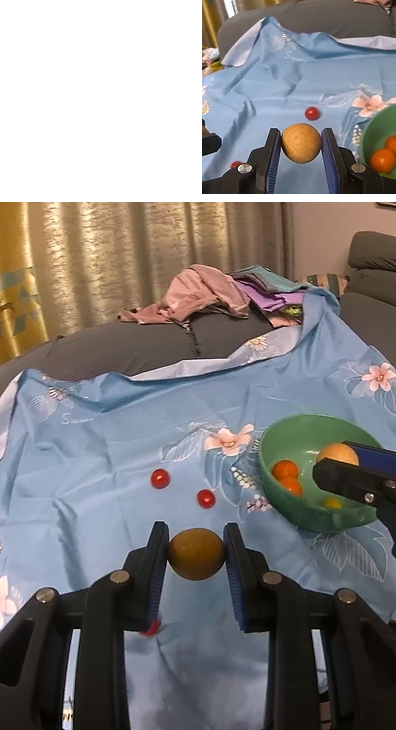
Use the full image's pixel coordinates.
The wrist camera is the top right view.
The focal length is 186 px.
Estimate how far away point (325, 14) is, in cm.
66.2
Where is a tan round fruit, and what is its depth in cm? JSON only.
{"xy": [301, 143], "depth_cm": 10.6}
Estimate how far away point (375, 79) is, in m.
0.488
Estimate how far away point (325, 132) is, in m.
0.114
